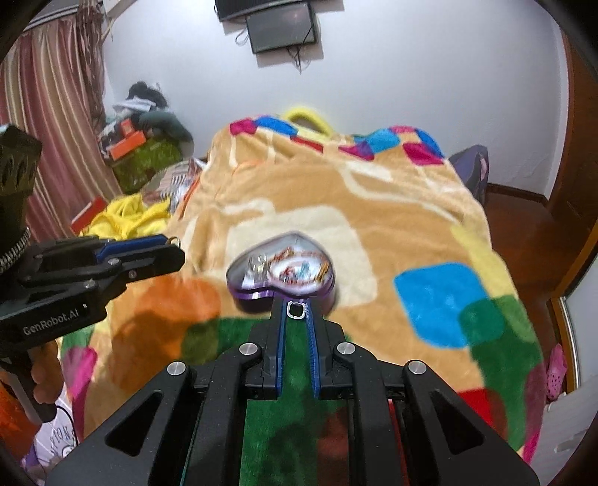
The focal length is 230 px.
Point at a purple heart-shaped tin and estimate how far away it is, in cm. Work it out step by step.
Location: (289, 265)
Edges: (227, 271), (334, 273)
Span in pixels = √((334 − 227)² + (273 − 271)²) = 107 px
Actual span ≈ 10.0 cm
Depth = focal length × actual span ÷ span in pixels = 230 × 10.0 ÷ 107 = 21.5 cm
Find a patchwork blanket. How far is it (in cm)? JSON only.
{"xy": [424, 287], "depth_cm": 19.6}
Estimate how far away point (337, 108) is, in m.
1.211
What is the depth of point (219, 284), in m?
0.235
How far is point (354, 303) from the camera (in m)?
0.201
